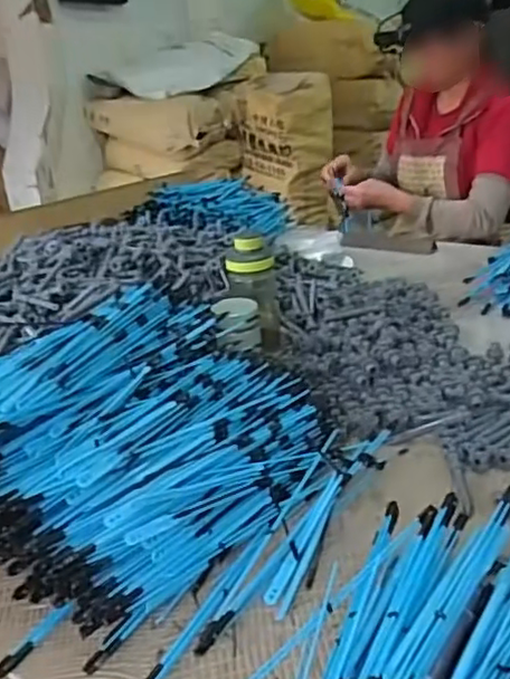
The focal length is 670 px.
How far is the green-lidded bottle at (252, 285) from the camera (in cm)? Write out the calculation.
Edge pixels: (252, 231), (265, 350)
Physical span: about 17.9 cm
Apparent span = sqrt((265 - 252)^2 + (350 - 231)^2) = 120 px
Distance from the camera = focal length * physical span / apparent span = 670 * 17.9 / 120 = 99.9 cm
